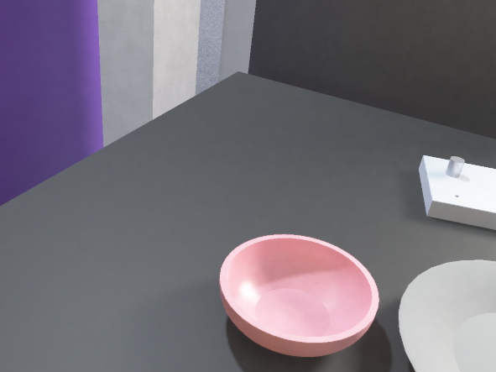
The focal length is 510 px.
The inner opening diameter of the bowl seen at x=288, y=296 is 9.4 cm.
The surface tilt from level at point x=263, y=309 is 0°.
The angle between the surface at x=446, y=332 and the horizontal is 23°.
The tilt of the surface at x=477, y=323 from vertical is 90°.
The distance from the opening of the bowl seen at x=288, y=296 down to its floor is 2.9 cm.
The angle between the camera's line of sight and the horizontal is 30°.
